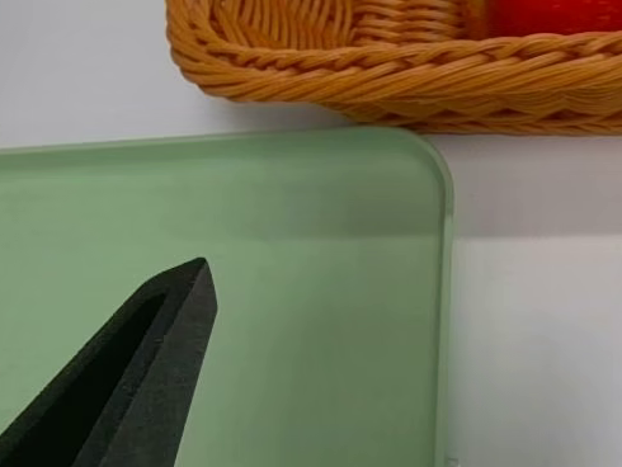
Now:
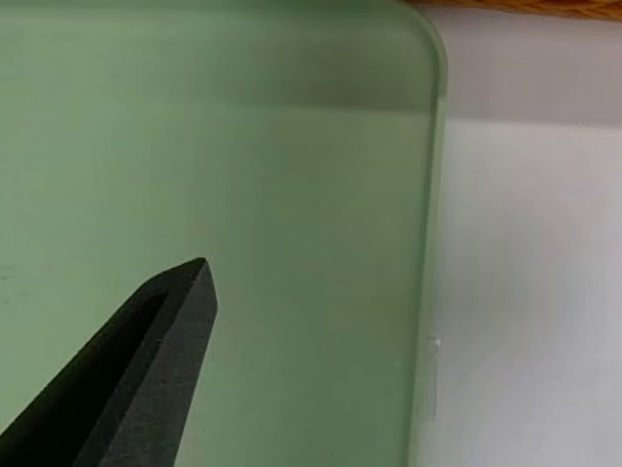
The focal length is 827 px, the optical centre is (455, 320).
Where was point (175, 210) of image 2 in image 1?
hidden
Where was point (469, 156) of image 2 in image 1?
[480, 273]
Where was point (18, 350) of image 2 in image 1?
out of view
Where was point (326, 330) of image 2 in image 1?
[341, 457]
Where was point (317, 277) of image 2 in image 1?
[331, 402]
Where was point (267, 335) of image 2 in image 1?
[280, 465]
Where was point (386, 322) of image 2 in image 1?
[402, 445]
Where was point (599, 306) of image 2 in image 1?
out of view
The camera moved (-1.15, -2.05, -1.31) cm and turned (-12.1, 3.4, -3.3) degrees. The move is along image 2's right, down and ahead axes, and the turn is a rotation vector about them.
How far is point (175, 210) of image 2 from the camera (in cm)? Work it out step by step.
Same point in image 1: hidden, so can't triangulate
Estimated depth ≈ 32.0 cm
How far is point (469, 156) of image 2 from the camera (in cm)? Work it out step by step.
Same point in image 1: (480, 273)
Lens distortion: small
Corrected for the turn = (480, 273) rotated by (12.1, -3.4, 3.3) degrees = (439, 93)
Disparity in y = 93 - 156 = -63 px
Pixels from centre = 93 - 320 = -227 px
Depth = (focal length * move down - pixels from centre * move ahead) / disparity = (827 * (-2.05) - (-227) * (-1.31)) / (-63) = (-1695.35 - 297.37) / (-63) = -1992.72 / (-63) = 31.6 cm
